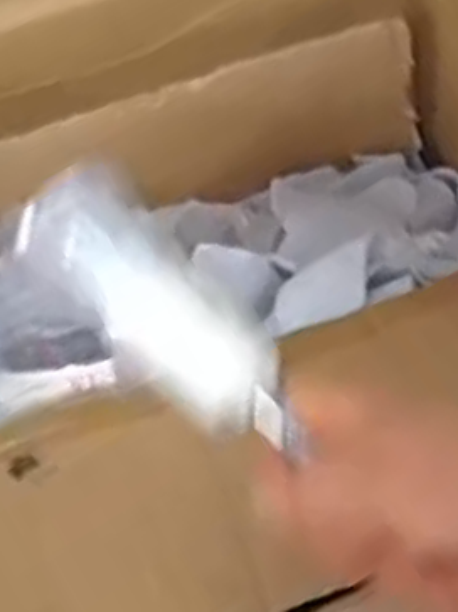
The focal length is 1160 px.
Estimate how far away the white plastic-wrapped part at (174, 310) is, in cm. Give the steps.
Endpoints: (24, 205), (306, 457)
True size ≈ 13.3 cm
Size in pixels = √((306 - 24)² + (457 - 205)²) = 378 px
Depth = focal length · true size / size in pixels = 1160 · 13.3 / 378 = 40.8 cm
